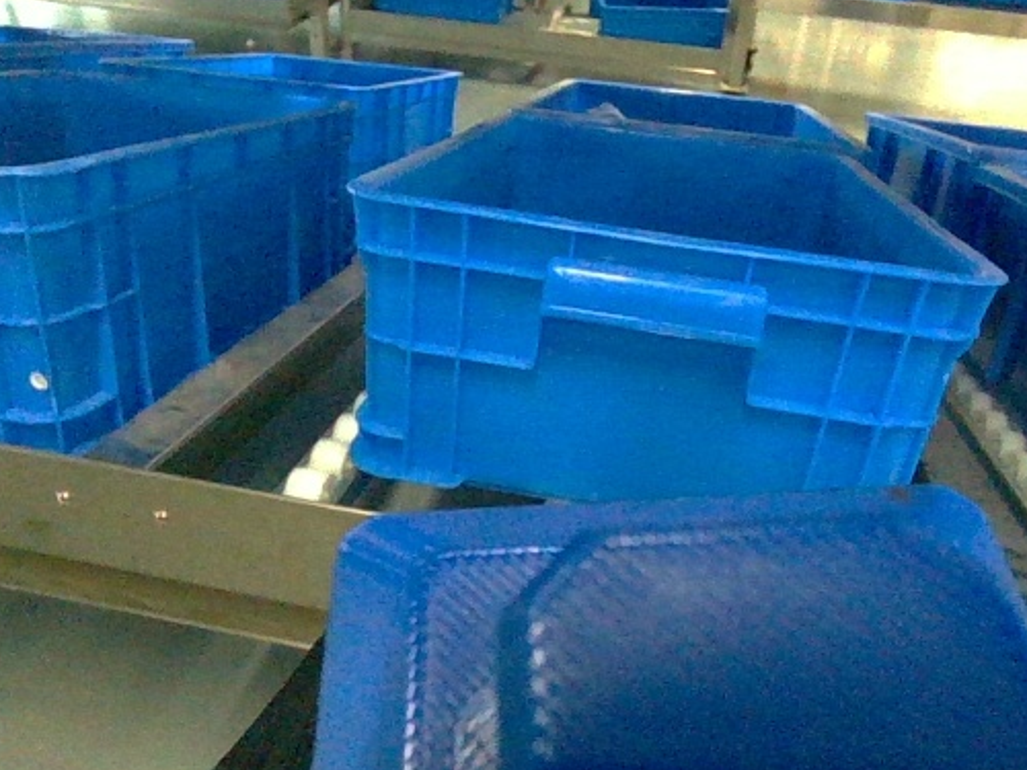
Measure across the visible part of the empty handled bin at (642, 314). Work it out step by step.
Real size ≈ 29.4 cm
Edge pixels: (368, 287), (965, 346)
Size in pixels = √((965 - 368)² + (346 - 287)²) = 600 px
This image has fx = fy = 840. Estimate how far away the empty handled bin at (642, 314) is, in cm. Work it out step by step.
Depth = focal length × real size / size in pixels = 840 × 29.4 / 600 = 41.2 cm
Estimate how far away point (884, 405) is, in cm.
40.7
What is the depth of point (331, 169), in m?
0.732
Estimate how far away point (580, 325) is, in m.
0.414
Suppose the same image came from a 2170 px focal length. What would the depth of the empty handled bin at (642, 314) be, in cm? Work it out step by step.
Depth = focal length × real size / size in pixels = 2170 × 29.4 / 600 = 106.3 cm
